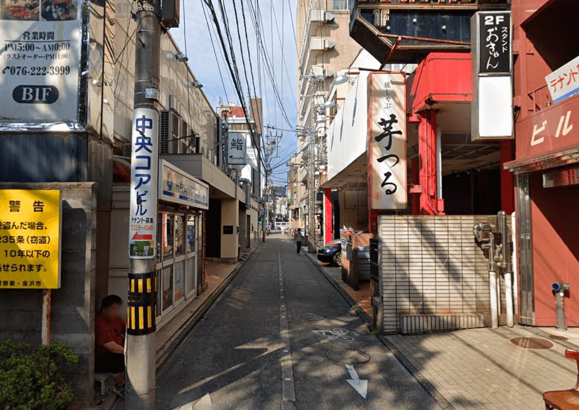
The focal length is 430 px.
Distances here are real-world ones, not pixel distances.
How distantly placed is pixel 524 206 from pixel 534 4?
4.32 meters

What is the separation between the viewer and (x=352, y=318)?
35.4ft

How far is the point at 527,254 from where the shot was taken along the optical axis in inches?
351

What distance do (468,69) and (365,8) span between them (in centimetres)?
314

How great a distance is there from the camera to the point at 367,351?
806 centimetres

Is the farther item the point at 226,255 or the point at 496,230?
the point at 226,255

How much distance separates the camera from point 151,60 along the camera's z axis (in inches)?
226

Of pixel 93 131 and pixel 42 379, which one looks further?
pixel 93 131

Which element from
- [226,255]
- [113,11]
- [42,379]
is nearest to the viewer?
[42,379]

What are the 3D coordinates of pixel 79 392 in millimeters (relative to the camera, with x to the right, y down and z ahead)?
(-2614, 2321, 5704)

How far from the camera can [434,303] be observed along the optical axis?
9163 millimetres

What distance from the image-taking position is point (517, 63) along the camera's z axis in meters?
9.26

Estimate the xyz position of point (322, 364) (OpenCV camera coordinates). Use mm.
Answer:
(569, 2638, 7419)

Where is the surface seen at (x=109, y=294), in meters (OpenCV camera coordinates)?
(-3.10, 1.53, 7.73)

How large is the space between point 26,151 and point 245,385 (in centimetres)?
465

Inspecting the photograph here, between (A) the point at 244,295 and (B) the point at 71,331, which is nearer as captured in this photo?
(B) the point at 71,331

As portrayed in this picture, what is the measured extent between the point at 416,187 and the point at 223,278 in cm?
923

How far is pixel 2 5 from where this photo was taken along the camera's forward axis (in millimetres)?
6384

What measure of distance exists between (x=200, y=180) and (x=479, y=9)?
971cm

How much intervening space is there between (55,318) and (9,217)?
1.43 meters

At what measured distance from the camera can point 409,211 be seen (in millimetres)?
14669

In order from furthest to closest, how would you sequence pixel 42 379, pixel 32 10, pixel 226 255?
pixel 226 255
pixel 32 10
pixel 42 379

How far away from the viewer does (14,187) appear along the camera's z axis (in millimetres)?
5712
